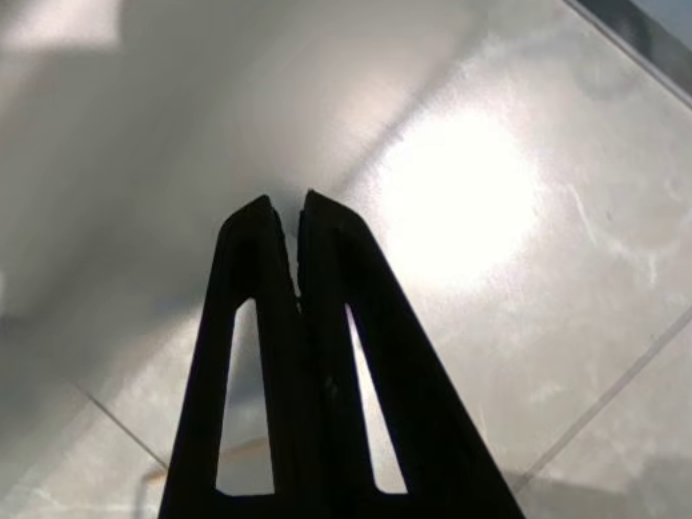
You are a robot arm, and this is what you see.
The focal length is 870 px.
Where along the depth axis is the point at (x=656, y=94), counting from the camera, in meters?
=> 0.903m.
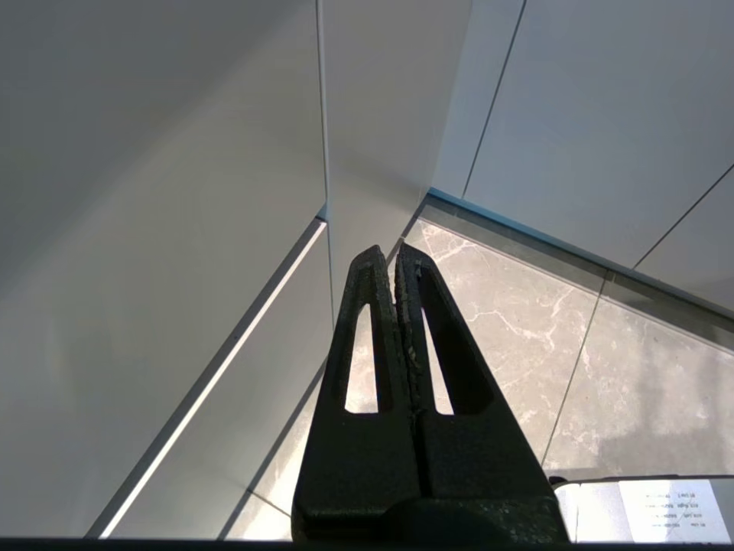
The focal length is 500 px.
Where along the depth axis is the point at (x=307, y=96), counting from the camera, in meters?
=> 0.354m.
